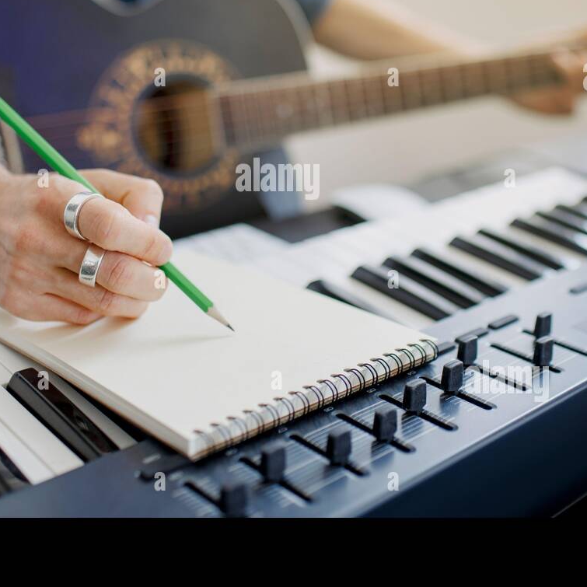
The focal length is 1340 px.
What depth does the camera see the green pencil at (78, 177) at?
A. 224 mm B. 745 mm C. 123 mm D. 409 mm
B
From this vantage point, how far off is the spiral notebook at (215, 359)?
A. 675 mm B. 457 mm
A
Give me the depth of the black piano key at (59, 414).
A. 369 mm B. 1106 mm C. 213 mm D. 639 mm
D
